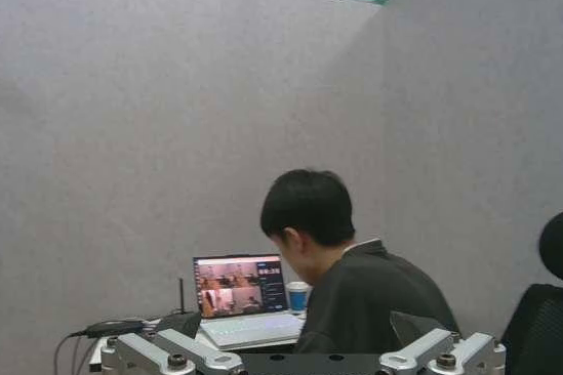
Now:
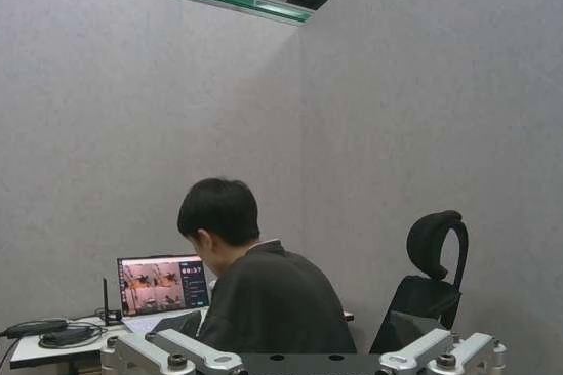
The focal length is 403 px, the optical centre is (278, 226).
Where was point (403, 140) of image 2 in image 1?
[518, 123]
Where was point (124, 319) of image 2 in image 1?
[201, 321]
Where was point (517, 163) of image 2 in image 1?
out of view
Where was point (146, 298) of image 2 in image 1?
[223, 300]
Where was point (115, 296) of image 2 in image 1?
[191, 297]
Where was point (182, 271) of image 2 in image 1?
[259, 271]
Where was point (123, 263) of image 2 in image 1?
[199, 263]
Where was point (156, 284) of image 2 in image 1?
[234, 285]
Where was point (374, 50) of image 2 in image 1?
[479, 20]
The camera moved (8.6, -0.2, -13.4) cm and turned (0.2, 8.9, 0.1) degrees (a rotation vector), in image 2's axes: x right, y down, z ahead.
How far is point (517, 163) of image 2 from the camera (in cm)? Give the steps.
Same point in image 1: out of view, so can't triangulate
Depth ≈ 111.2 cm
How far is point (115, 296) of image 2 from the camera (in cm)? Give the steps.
Same point in image 1: (191, 297)
Lens distortion: small
Without the rotation = (191, 297) rotated by (-0.2, -8.9, -0.1) degrees = (123, 302)
Disparity in x = 123 - 115 = 8 px, too small to triangulate
Depth ≈ 173.3 cm
